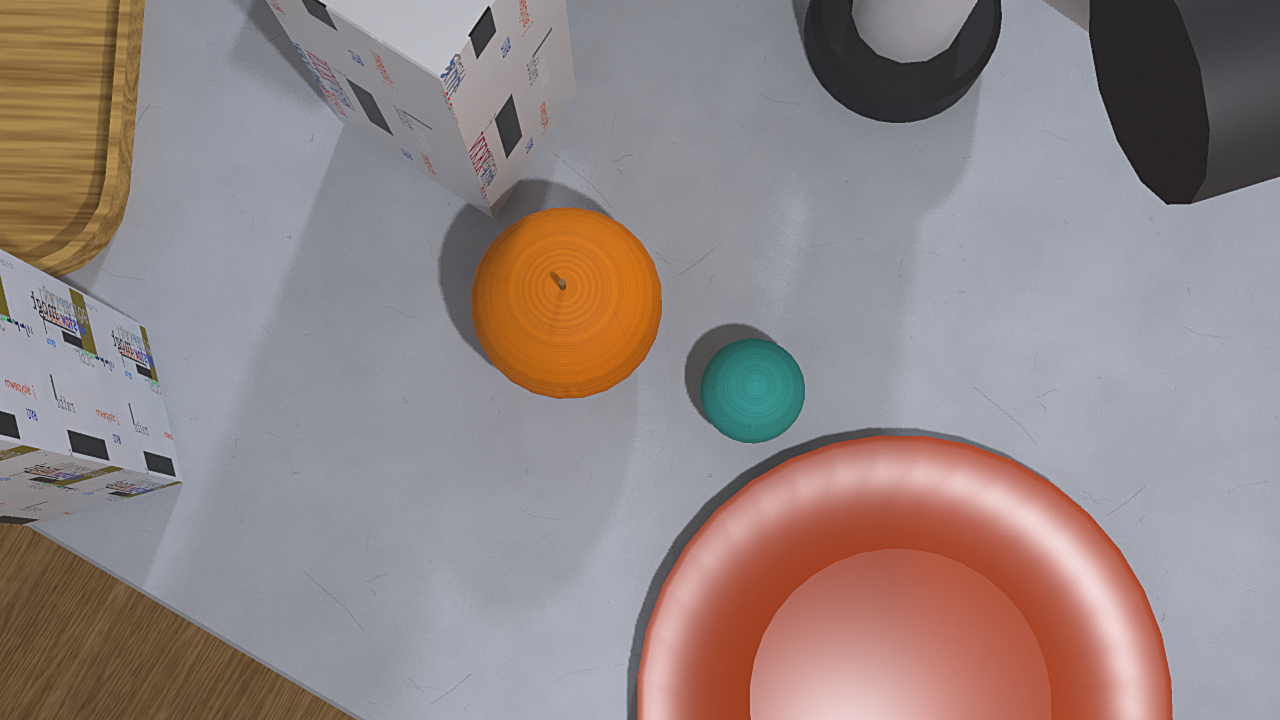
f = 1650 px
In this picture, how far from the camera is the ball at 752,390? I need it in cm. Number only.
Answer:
64.9
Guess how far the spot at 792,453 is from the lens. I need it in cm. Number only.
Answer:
68.9
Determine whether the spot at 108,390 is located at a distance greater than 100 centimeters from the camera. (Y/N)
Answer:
N.
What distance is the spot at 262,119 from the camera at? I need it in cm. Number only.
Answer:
70.8
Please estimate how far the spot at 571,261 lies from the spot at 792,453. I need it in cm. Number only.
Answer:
13.3
